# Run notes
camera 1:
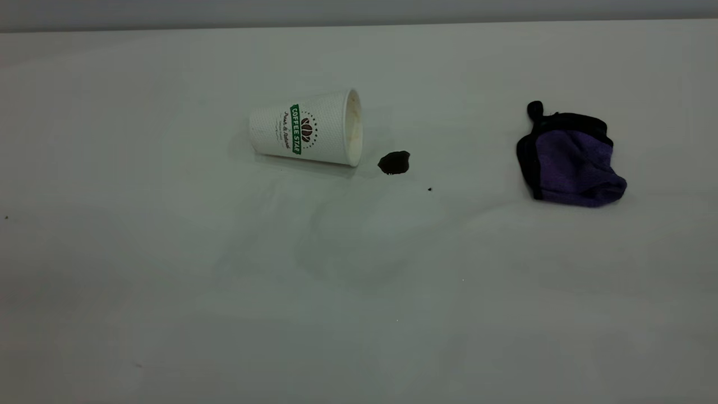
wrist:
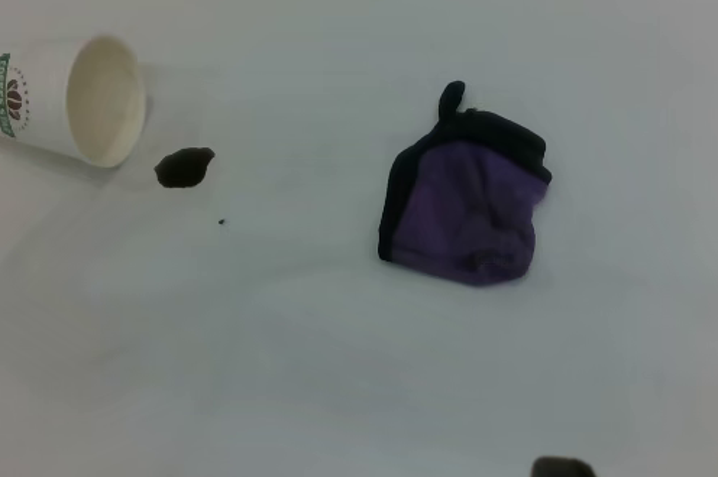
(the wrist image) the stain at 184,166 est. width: 37 mm
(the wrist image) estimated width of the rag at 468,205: 102 mm
